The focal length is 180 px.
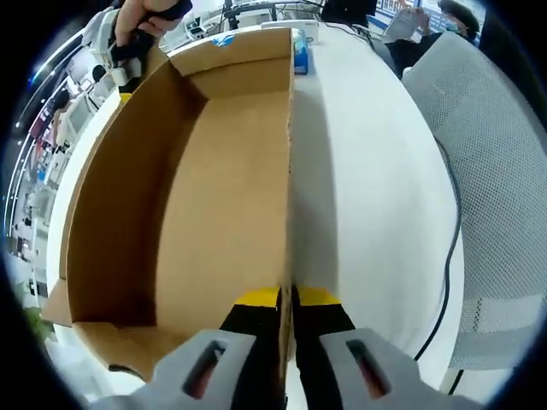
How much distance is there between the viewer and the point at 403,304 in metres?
0.108

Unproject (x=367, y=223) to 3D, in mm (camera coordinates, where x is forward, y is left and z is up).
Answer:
(136, -68, -13)

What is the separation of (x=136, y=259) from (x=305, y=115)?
231 mm

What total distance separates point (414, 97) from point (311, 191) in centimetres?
25.9

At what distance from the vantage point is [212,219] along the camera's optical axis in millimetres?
145

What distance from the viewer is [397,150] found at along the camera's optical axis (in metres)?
0.157

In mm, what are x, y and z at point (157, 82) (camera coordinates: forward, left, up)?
(127, 142, 141)

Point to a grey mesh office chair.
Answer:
(486, 196)

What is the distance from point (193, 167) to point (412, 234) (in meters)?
0.218

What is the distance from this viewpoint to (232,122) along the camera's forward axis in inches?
7.24

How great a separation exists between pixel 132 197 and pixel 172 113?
0.363 feet

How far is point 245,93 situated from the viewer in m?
0.199

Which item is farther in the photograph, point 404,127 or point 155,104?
point 404,127

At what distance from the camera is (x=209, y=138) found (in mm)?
177

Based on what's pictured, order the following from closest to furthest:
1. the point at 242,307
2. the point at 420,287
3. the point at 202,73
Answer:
the point at 242,307 → the point at 420,287 → the point at 202,73

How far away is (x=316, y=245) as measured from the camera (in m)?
0.134

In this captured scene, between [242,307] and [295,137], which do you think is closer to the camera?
[242,307]

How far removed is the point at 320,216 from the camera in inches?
5.56
